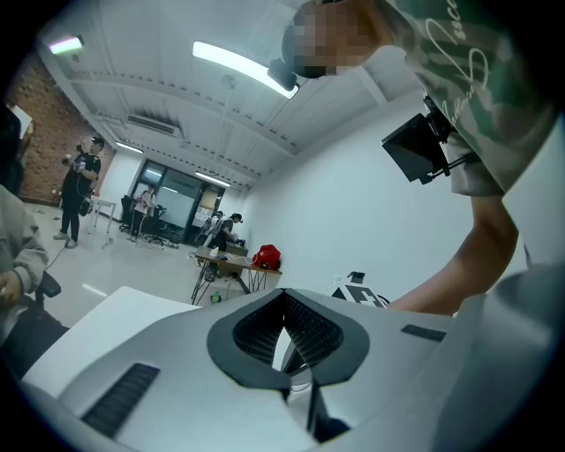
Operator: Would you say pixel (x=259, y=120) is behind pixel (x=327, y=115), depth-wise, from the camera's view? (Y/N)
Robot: Y.
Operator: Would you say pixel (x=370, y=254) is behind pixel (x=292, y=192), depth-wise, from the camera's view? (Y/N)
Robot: N.
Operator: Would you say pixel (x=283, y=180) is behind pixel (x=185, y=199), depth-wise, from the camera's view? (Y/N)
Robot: N.
